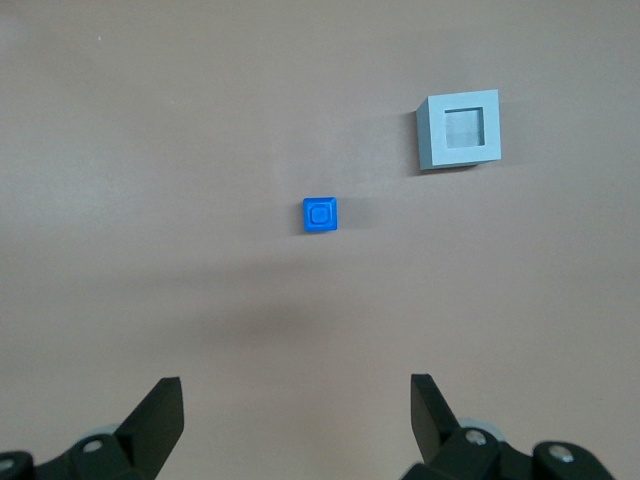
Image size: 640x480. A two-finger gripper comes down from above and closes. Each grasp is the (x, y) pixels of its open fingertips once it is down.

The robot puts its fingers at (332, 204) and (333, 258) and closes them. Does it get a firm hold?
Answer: No

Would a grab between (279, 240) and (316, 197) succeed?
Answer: No

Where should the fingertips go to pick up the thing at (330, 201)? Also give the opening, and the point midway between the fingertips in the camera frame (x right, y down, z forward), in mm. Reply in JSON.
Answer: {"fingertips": [[298, 213], [343, 213]], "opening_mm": 65, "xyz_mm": [-5, -38, 554]}

